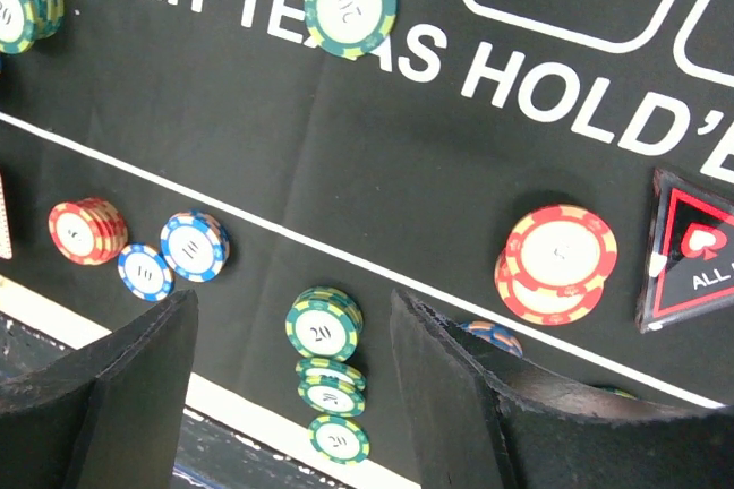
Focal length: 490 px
<question>How far in front of the end effector tip, along its axis, is the red triangle marker seen at x=708, y=236?
[A] 18.3 cm [B] 7.4 cm [C] 11.6 cm [D] 4.7 cm</question>
<answer>D</answer>
<question>Do we move right or left to line up with the red triangle marker seen at x=708, y=236?
[A] right [B] left</question>
<answer>A</answer>
